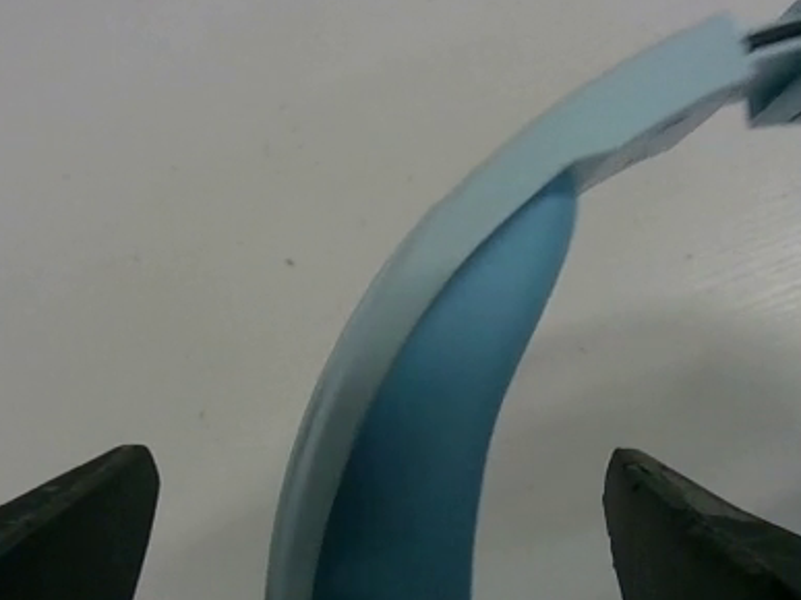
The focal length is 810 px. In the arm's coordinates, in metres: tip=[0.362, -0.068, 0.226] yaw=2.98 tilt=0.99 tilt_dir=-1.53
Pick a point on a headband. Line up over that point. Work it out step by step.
Headband: pixel (402, 491)
Where the gripper would land: (546, 444)
Error right in the image ≈ 0.020 m (measured in the arm's xy plane; from this camera angle, the point appears left of the landing spot)
Error up in the image ≈ -0.002 m
Image right, in the arm's axes = (cos(yaw), sin(yaw)) = (cos(2.98), sin(2.98)) = (-0.987, 0.161)
Image up, in the arm's axes = (-sin(yaw), cos(yaw)) = (-0.161, -0.987)
Move = error right · image right + error up · image up = 0.020 · (-0.987, 0.161) + (-0.002) · (-0.161, -0.987) = (-0.019, 0.005) m
New position = tip + move = (0.362, -0.068) + (-0.019, 0.005) = (0.343, -0.063) m
Length of the move = √((-0.019)² + 0.005²) = 0.01965 m
Already lined up (within 0.02 m)? 0.01965 < 0.02, so yes
